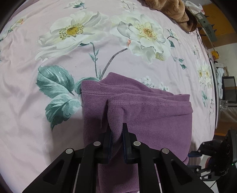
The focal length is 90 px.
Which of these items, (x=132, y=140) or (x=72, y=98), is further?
(x=72, y=98)

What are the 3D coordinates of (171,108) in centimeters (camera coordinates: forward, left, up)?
(13.0, -8.5, -1.1)

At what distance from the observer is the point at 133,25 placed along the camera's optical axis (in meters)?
0.19

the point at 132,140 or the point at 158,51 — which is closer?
the point at 132,140

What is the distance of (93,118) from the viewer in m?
0.11

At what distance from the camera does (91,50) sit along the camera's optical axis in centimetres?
14.7

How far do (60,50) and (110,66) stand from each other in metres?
0.10

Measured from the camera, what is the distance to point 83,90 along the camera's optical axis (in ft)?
0.36

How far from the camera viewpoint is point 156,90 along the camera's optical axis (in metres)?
0.18

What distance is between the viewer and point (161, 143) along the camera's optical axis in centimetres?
12.9

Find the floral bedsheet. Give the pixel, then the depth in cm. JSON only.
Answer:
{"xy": [44, 126], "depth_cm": 10.7}

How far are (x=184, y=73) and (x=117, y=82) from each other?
266 mm

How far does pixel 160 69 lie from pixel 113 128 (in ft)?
0.63

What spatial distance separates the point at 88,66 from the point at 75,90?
0.159ft

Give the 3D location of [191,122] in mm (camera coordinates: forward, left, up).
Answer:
(152, -164, -46)

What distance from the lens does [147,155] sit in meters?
0.06

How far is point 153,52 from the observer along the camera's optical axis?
204 mm

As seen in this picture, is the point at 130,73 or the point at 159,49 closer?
the point at 130,73
